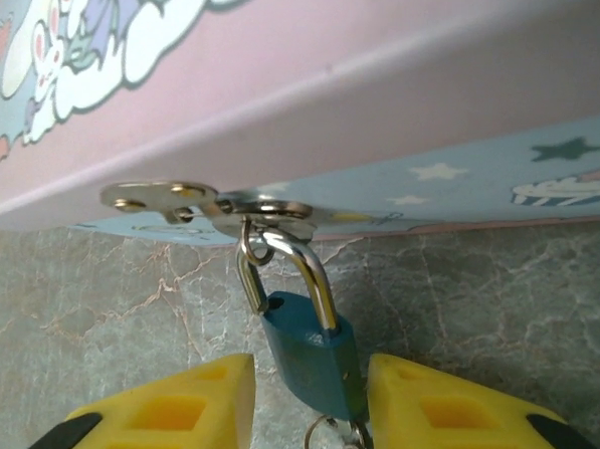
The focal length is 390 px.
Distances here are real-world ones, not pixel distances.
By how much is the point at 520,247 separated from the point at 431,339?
0.095ft

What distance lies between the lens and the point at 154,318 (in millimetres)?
174

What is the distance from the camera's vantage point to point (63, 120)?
0.207ft

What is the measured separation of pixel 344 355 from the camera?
82 millimetres

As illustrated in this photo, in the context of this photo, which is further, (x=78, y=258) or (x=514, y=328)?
(x=78, y=258)

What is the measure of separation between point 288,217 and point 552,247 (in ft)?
0.179

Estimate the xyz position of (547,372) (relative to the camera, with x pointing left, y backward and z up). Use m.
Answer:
(-0.049, -0.076, -0.029)

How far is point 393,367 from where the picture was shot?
0.082 metres

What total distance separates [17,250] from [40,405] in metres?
0.148

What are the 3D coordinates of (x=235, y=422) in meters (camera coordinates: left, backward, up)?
(0.011, -0.068, -0.034)

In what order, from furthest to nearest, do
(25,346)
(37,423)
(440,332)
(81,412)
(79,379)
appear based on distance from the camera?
(25,346), (37,423), (79,379), (440,332), (81,412)

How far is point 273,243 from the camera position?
0.252ft

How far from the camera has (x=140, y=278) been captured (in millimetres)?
188

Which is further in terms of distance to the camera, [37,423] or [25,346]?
[25,346]

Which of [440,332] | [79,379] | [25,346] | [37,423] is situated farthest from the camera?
[25,346]

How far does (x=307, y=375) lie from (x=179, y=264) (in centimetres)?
9.5

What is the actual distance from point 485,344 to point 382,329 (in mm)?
26

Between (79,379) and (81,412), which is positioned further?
(79,379)

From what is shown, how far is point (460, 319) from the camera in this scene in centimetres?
8.8

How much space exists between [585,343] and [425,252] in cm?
3.7

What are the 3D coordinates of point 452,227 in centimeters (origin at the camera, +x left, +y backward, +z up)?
(-3.5, -8.8, -0.1)

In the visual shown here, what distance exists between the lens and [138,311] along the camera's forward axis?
185mm

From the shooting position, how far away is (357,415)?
9.4 centimetres
